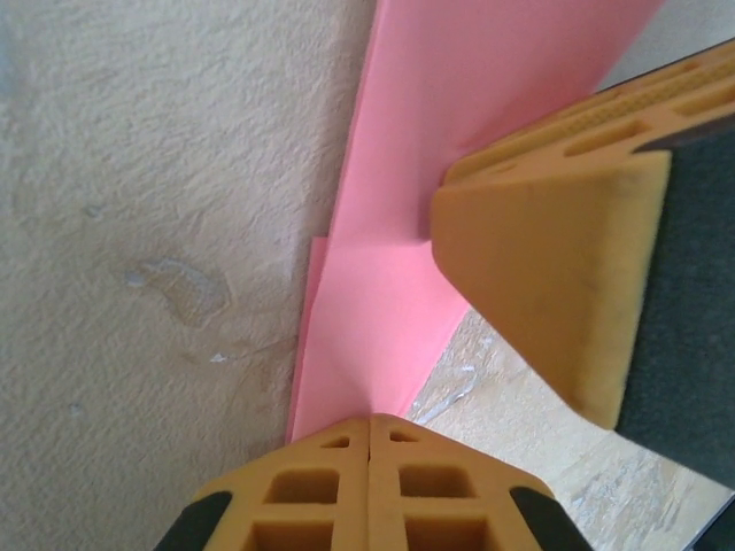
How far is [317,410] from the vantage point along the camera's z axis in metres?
0.085

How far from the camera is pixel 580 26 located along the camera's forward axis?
8.8 cm

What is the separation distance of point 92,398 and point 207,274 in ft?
0.079

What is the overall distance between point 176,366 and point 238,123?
3.8 cm

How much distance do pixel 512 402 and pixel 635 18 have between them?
3.74 inches

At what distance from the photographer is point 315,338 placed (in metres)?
0.080

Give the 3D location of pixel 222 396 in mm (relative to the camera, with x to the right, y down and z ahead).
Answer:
(-24, 21, 75)

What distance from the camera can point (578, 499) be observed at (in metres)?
0.163

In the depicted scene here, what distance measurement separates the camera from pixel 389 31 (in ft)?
0.226

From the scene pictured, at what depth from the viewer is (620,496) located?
0.602 feet

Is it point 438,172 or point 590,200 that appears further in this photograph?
point 438,172

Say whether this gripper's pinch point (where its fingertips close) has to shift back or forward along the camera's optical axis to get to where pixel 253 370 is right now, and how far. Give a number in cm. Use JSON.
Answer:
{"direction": "back", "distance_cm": 1.7}

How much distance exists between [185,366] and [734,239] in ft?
0.235

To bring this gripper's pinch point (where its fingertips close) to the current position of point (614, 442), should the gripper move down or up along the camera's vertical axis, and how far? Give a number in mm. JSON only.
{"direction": "down", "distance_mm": 28}

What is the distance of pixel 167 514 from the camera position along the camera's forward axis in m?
0.076

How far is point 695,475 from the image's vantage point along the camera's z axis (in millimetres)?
228

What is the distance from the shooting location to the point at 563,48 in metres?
0.088

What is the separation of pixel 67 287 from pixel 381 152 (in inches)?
1.98

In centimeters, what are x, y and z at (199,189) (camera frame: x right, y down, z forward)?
(-2.3, -1.2, 6.3)

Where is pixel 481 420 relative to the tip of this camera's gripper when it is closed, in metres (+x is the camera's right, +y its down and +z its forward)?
(0.030, 0.004, 0.022)

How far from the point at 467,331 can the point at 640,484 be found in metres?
0.152

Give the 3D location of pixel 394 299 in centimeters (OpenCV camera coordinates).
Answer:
(0.6, 0.5, 8.6)

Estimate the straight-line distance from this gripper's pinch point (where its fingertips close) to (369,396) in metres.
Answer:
0.009

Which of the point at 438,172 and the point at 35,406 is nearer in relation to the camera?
the point at 35,406
